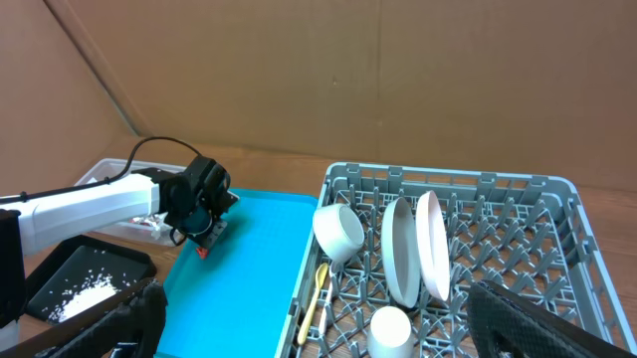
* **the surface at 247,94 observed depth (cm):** 84.2
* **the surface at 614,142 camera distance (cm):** 62.9
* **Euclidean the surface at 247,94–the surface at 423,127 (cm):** 45.0
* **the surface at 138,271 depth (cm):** 73.1
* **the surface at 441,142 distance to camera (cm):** 75.9
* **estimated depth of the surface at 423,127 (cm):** 74.6
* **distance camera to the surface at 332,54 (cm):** 68.0
